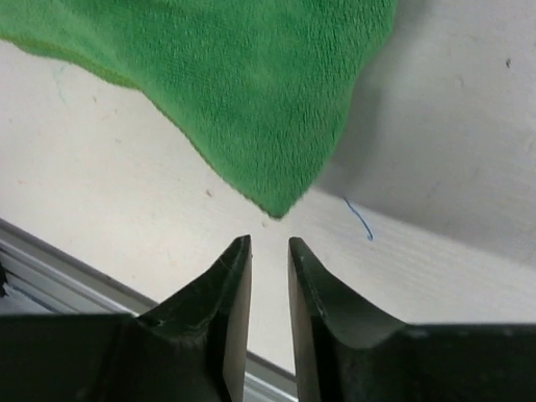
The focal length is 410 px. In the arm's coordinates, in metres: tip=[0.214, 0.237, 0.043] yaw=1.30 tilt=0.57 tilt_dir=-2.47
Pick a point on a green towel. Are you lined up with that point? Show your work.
Green towel: at (247, 38)
Spot straight below the gripper: (308, 198)
Gap right in the image ≈ -0.008 m
Gap up in the image ≈ 0.071 m
Image right, in the arm's axes = (cos(yaw), sin(yaw)) = (cos(1.30), sin(1.30)) = (0.267, 0.964)
Image up, in the arm's axes = (-sin(yaw), cos(yaw)) = (-0.964, 0.267)
Move = gap right × image right + gap up × image up = -0.008 × (0.267, 0.964) + 0.071 × (-0.964, 0.267) = (-0.071, 0.011) m
Target = tip + move = (0.214, 0.237) + (-0.071, 0.011) = (0.143, 0.248) m
Distance to move = √((-0.071)² + 0.011²) = 0.072 m
Lined up (within 0.02 m)? 0.072 ≥ 0.02, so no
